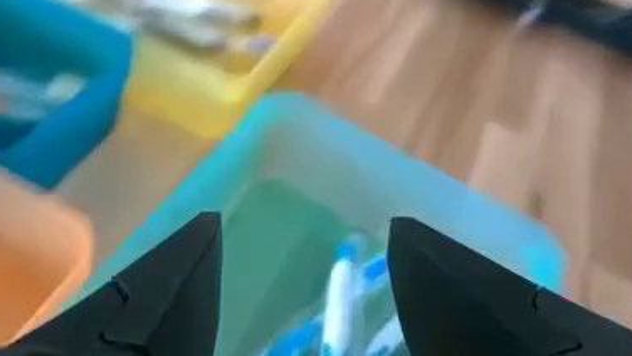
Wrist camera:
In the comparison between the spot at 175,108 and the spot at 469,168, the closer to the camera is the spot at 175,108.
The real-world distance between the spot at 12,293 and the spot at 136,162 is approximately 11 cm.
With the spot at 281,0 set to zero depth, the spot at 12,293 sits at -21 cm.
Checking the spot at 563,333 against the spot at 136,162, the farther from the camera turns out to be the spot at 136,162.
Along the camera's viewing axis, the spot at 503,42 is 57 cm out.
